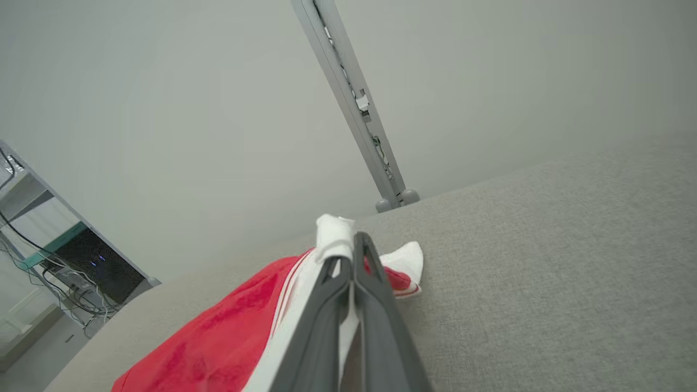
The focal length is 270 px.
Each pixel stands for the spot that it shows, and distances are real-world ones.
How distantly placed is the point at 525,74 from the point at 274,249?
1.829 ft

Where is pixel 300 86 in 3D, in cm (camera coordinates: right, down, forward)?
(-9.9, -23.1, 56.9)

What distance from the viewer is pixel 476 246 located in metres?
0.265

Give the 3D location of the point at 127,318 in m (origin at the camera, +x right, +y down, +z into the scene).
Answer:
(-0.409, 0.228, 0.490)

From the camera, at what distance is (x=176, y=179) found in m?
0.738

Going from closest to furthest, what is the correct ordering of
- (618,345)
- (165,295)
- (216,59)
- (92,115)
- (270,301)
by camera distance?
(618,345), (270,301), (165,295), (216,59), (92,115)

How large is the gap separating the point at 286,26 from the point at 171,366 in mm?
559

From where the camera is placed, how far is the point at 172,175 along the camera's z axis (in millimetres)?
733

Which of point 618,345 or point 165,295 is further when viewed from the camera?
point 165,295

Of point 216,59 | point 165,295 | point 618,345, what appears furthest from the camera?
point 216,59

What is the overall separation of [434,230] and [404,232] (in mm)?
38

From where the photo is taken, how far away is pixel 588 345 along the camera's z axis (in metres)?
0.161

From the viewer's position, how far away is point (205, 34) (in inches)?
21.07

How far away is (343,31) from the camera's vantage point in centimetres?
51.3

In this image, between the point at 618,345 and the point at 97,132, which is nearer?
the point at 618,345

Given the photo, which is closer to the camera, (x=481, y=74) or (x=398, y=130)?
(x=481, y=74)

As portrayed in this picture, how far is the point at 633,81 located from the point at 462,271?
0.555 metres

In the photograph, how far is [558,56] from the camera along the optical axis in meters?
0.475

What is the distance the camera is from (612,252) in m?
0.204

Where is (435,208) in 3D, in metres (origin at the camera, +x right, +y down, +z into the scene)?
(0.117, 0.016, 0.359)

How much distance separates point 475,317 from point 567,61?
527mm

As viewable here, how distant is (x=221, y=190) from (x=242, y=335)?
56.6cm

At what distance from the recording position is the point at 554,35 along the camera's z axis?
0.459 m
